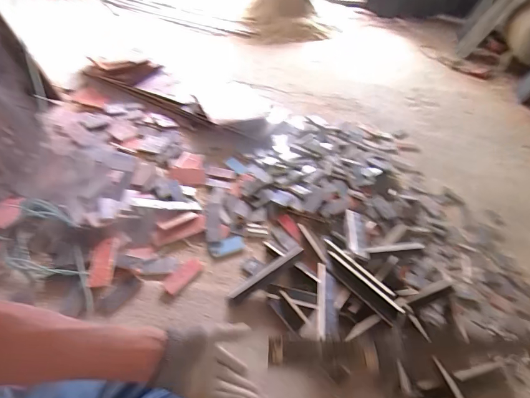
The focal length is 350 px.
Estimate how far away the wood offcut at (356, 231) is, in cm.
167.8
